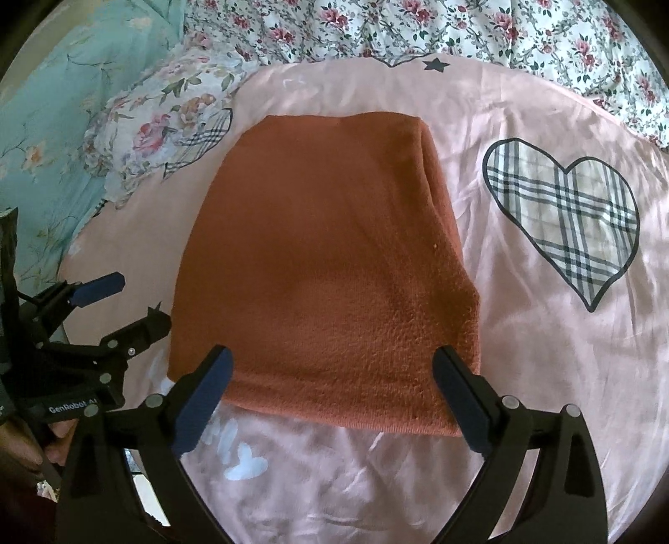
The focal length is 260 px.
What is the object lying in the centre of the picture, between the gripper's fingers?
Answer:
It is a folded piece of fabric that resembles a towel.
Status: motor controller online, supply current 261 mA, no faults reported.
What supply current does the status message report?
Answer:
The reported supply current is 261 mA.
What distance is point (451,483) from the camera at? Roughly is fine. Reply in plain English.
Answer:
Roughly 0.11 metres from the viewpoint.
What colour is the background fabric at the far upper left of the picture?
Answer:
The fabric at the far upper left is light teal.
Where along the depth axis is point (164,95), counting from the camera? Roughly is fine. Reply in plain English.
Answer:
0.37 metres or so.
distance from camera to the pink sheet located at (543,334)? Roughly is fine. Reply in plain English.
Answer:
Around 0.14 metres.
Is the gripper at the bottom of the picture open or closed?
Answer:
The gripper is open.
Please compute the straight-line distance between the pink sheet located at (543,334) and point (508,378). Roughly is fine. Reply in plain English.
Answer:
approx 0.04 metres
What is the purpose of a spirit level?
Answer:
A spirit level is used to check whether a surface is horizontal or vertical.
